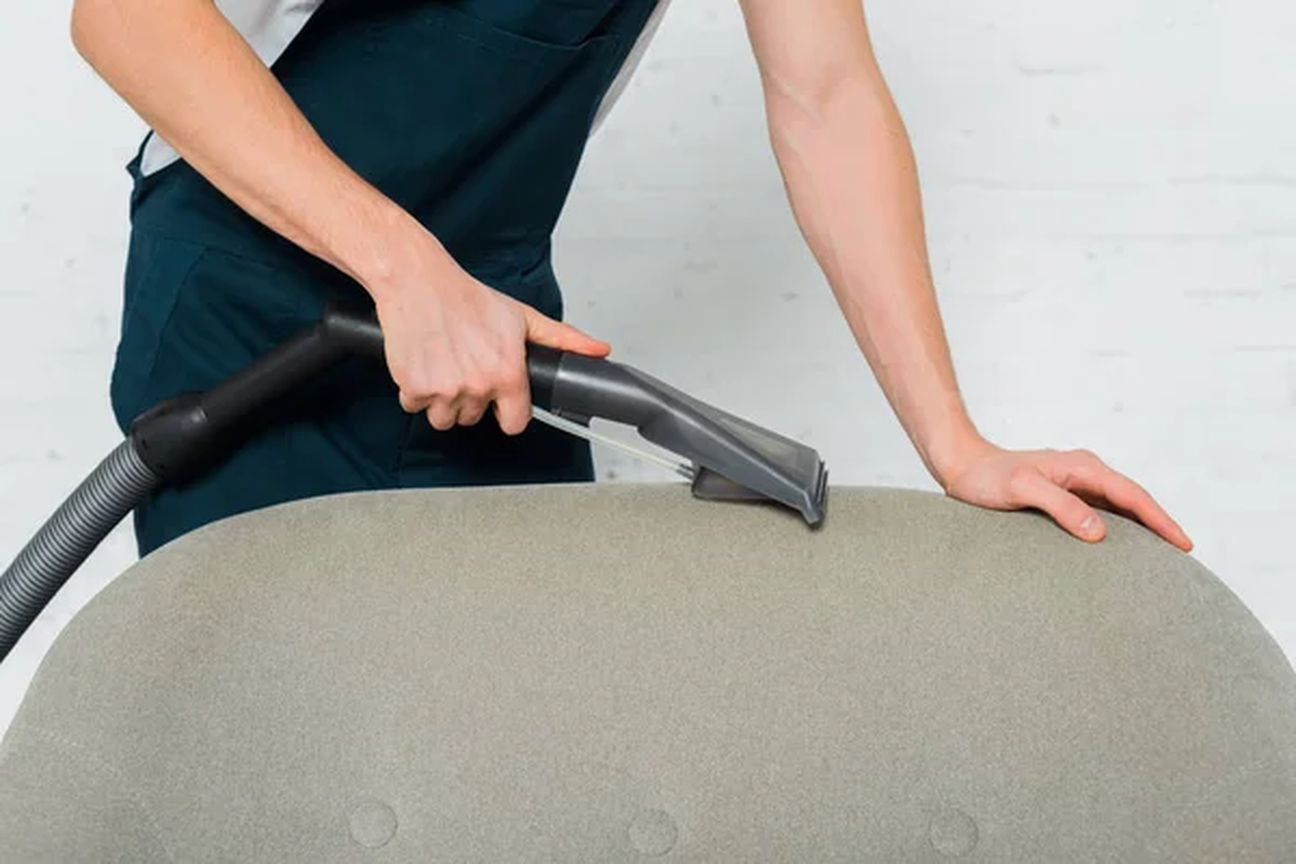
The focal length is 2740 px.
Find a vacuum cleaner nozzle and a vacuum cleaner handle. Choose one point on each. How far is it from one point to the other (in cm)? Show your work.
Vacuum cleaner nozzle: at (685, 433), depth: about 174.9 cm
Vacuum cleaner handle: at (277, 381), depth: about 180.6 cm
Gap in the image plane: about 27.1 cm
Depth gap = 180.6 - 174.9 = 5.7 cm
Distance = sqrt(gap in the image plane^2 + depth gap^2) = sqrt(27.1^2 + 5.7^2) = 27.7 cm
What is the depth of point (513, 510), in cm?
175.9
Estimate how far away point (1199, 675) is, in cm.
166.9
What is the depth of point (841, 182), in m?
1.93
